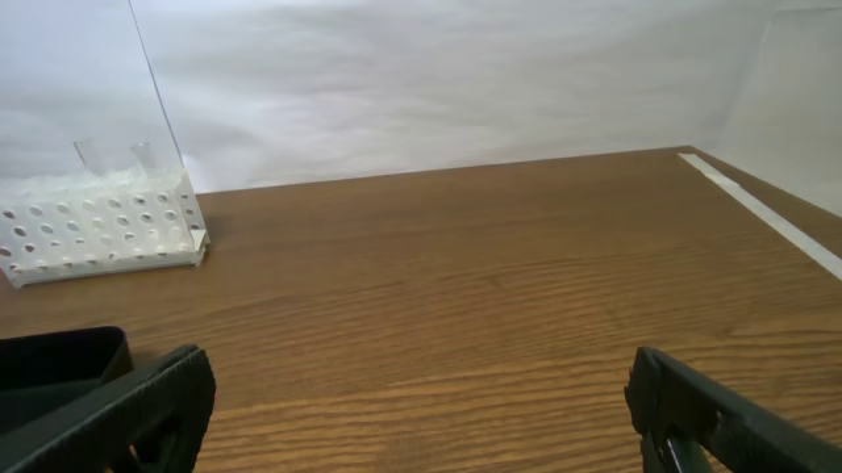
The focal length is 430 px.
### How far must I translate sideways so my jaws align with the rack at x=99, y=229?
Left: 332 millimetres.

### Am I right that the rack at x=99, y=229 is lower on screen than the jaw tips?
No.

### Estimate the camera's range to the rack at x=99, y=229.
Around 415 millimetres.

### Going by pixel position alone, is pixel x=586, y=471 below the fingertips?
Yes.

